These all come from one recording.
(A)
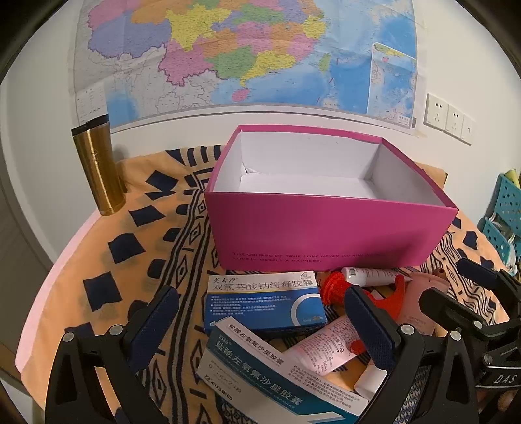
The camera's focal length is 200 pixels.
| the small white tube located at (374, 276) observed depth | 19.9 cm. |
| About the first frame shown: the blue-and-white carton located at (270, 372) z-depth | 9.9 cm. |
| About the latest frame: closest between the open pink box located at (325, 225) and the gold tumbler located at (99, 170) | The open pink box. |
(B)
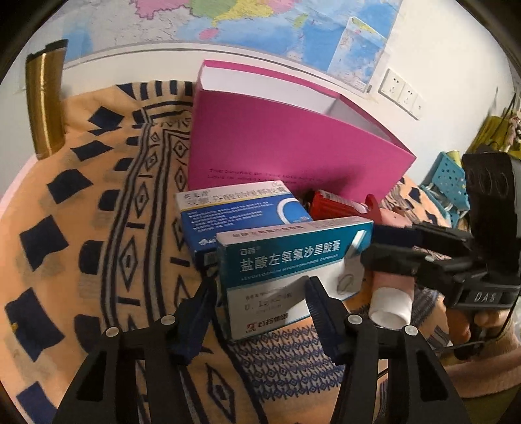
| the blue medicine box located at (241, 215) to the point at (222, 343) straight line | 9.5 cm. |
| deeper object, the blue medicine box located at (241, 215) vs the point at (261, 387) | The blue medicine box located at (241, 215). |
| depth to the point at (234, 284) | 9.8 cm. |
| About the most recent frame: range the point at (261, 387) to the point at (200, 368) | 4.0 cm. |
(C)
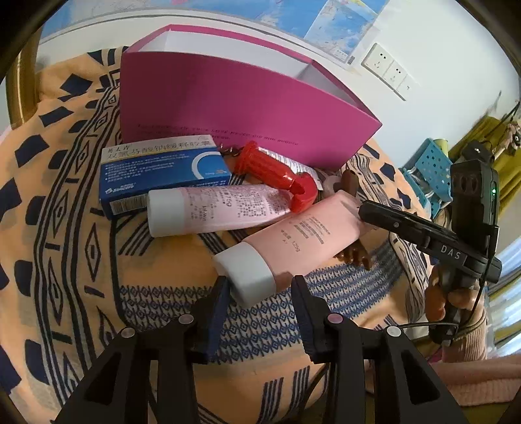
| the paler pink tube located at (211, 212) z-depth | 13.2 cm. |
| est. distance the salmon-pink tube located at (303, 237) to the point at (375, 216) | 8.0 cm. |
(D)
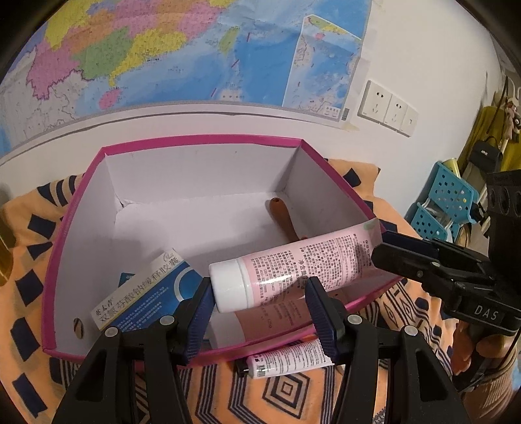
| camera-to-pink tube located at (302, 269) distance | 12.1 cm. |
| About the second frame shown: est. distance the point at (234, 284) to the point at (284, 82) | 37.7 cm. |
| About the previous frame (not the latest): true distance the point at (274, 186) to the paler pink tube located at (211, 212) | 7.0 cm. |
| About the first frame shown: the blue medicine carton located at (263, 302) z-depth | 17.2 cm. |
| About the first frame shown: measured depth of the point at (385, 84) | 28.7 cm. |
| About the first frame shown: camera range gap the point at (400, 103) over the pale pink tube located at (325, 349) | 17.5 cm. |
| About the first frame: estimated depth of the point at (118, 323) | 16.2 cm. |
